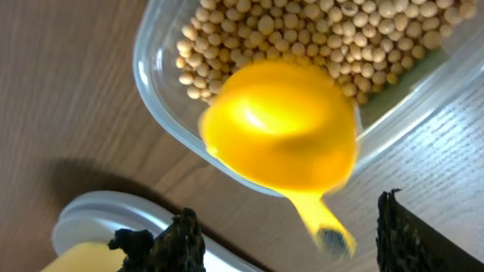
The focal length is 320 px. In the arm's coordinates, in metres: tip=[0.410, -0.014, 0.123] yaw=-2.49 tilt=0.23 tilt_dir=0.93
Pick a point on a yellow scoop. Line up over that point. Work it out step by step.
Yellow scoop: pixel (276, 127)
Where the gripper would land: (305, 144)
Gap right in the image ≈ -0.014 m
Gap up in the image ≈ 0.007 m
Image right, in the arm's axes = (cos(yaw), sin(yaw)) = (cos(-2.49), sin(-2.49)) = (-0.795, -0.606)
Image up, in the arm's axes = (-sin(yaw), cos(yaw)) = (0.606, -0.795)
Move = gap right · image right + gap up · image up = -0.014 · (-0.795, -0.606) + 0.007 · (0.606, -0.795) = (0.015, 0.003) m
New position = tip + move = (0.410, -0.014) + (0.015, 0.003) = (0.425, -0.011) m
Length of the move = √(0.015² + 0.003²) = 0.015 m
Lined up before moving (within 0.02 m)? 0.015 < 0.02, so yes
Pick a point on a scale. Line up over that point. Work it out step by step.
Scale: pixel (105, 211)
Where the gripper would land: (305, 144)
Gap right in the image ≈ -0.180 m
Gap up in the image ≈ -0.128 m
Image right, in the arm's axes = (cos(yaw), sin(yaw)) = (cos(-2.49), sin(-2.49)) = (-0.795, -0.606)
Image up, in the arm's axes = (-sin(yaw), cos(yaw)) = (0.606, -0.795)
Move = gap right · image right + gap up · image up = -0.180 · (-0.795, -0.606) + (-0.128) · (0.606, -0.795) = (0.066, 0.211) m
New position = tip + move = (0.410, -0.014) + (0.066, 0.211) = (0.476, 0.197) m
Length of the move = √(0.066² + 0.211²) = 0.221 m
Lined up before moving (within 0.02 m)? 0.221 ≥ 0.02, so no
